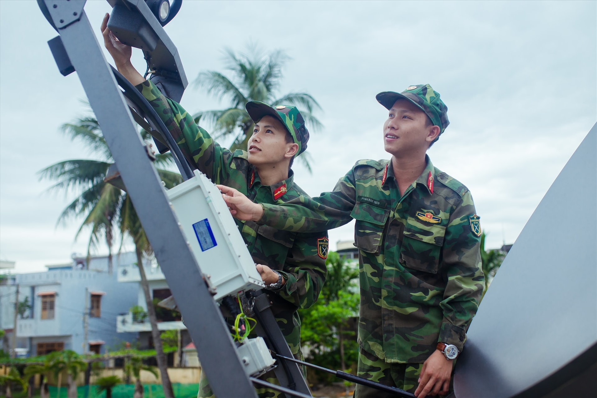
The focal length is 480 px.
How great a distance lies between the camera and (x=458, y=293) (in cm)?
220

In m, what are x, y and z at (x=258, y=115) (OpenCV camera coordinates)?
(-0.23, -0.48, 2.71)

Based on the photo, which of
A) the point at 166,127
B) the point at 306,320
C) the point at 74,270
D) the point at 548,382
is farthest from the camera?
the point at 74,270

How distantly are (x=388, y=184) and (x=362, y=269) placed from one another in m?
0.48

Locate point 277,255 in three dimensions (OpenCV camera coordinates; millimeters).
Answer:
(-110, 301, 2553)

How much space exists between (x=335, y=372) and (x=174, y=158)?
1140 mm

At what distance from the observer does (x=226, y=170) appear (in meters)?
2.64

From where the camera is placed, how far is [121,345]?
28562 millimetres

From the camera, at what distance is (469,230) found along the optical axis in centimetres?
233

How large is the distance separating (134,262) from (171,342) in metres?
8.23

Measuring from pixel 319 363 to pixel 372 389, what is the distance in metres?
14.1

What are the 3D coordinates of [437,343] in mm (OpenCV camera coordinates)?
(653, 677, 2244)

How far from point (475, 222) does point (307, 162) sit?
1300 cm

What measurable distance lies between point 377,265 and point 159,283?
93.0 ft

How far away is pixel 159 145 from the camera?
2223 millimetres

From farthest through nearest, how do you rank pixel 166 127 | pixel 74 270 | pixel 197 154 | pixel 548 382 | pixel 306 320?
pixel 74 270
pixel 306 320
pixel 197 154
pixel 166 127
pixel 548 382

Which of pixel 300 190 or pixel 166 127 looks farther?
pixel 300 190

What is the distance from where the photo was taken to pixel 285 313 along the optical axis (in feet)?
8.32

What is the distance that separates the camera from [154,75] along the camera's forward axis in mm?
2211

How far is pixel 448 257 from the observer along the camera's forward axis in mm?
2352

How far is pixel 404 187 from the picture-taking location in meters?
2.60

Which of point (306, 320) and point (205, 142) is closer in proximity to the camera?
point (205, 142)

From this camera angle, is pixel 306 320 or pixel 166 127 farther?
pixel 306 320
